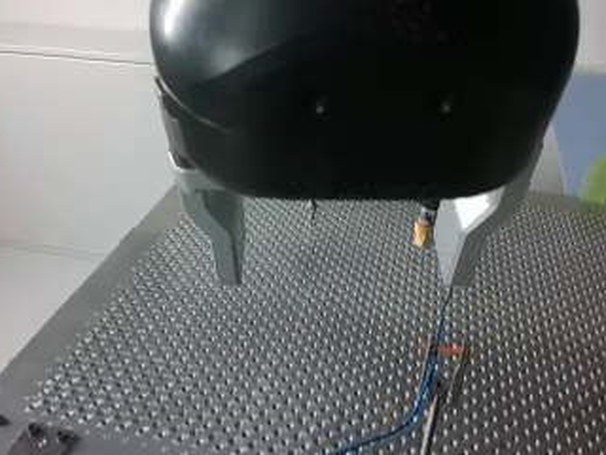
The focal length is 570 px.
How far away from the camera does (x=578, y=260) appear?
842 mm

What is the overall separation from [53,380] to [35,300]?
134.0 centimetres

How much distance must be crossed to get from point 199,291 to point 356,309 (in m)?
0.208

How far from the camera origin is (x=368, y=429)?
22.50 inches

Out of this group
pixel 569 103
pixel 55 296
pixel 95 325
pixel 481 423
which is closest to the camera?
pixel 481 423

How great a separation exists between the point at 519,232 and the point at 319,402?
0.481 m

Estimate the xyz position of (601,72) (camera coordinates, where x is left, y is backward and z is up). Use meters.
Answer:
(-0.736, -1.441, 0.380)

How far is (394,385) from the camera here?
62.3 cm

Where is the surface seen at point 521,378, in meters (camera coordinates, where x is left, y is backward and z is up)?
(-0.243, -0.637, -0.167)

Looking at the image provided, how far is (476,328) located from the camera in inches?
27.82

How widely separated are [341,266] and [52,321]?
383mm

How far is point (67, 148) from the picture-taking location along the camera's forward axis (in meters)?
1.766

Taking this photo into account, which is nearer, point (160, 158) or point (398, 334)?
point (398, 334)

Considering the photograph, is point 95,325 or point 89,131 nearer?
point 95,325

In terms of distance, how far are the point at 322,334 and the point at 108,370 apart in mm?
247

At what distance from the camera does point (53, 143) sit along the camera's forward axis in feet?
5.795

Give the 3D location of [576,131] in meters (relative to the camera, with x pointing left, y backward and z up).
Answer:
(-0.558, -1.189, 0.195)

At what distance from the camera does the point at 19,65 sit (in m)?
1.650

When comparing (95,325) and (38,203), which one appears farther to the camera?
(38,203)

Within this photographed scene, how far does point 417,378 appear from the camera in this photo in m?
0.633

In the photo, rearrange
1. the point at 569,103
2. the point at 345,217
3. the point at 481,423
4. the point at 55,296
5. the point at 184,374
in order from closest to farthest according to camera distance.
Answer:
the point at 481,423, the point at 184,374, the point at 345,217, the point at 569,103, the point at 55,296

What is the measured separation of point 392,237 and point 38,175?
1.390 meters

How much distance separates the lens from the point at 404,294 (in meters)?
0.763
